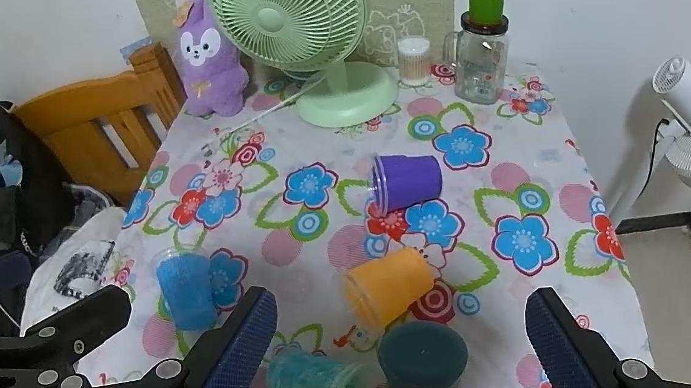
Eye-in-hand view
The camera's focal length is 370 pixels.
Prompt: For the orange cup located at <388, 285> and the purple cup located at <407, 182>, which is farther from the camera?
Response: The purple cup

Prompt: Judging from the image, how far is the orange cup located at <388, 285> from the blue cup located at <185, 288>? Use inches. No need to be exact.
Response: Roughly 9 inches

Prompt: Camera-to-dark teal cup located at <422, 361> range? Use inches. No need to be exact.
Response: Roughly 10 inches

Prompt: Tell me if the purple cup located at <407, 182> would slide into a 4.3 inches opening without touching the sides.
Response: Yes

